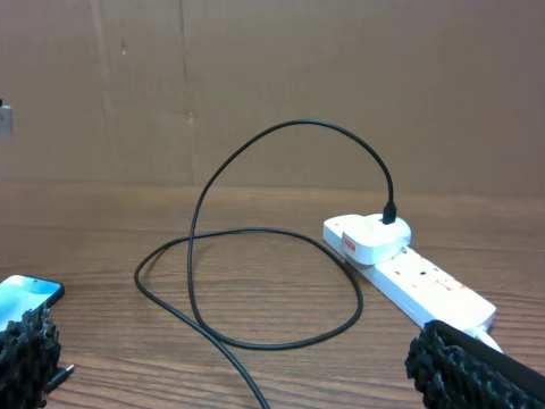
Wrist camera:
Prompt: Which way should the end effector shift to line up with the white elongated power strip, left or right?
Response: right

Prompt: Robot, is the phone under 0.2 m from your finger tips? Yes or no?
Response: No

